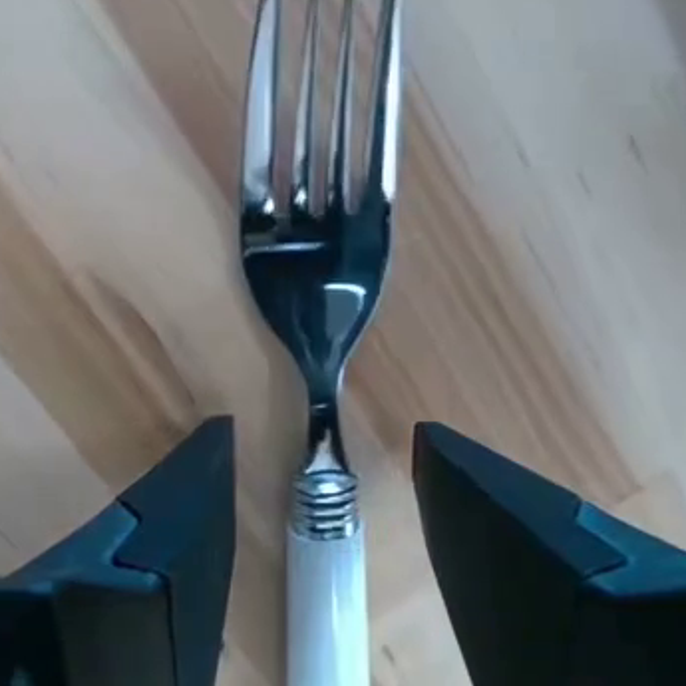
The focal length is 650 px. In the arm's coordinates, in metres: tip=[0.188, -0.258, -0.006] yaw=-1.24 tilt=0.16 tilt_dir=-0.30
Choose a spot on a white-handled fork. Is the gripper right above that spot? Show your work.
White-handled fork: pixel (317, 275)
Spot straight below the gripper: (342, 443)
Error right in the image ≈ -0.005 m
Error up in the image ≈ 0.028 m
Image right, in the arm's axes = (cos(yaw), sin(yaw)) = (cos(-1.24), sin(-1.24)) = (0.325, -0.946)
Image up, in the arm's axes = (-sin(yaw), cos(yaw)) = (0.946, 0.325)
Move = error right * image right + error up * image up = -0.005 * (0.325, -0.946) + 0.028 * (0.946, 0.325) = (0.025, 0.014) m
New position = tip + move = (0.188, -0.258) + (0.025, 0.014) = (0.213, -0.244) m
Distance to move = sqrt(0.025^2 + 0.014^2) = 0.029 m
Lined up (within 0.02 m)? 0.029 >= 0.02, so no
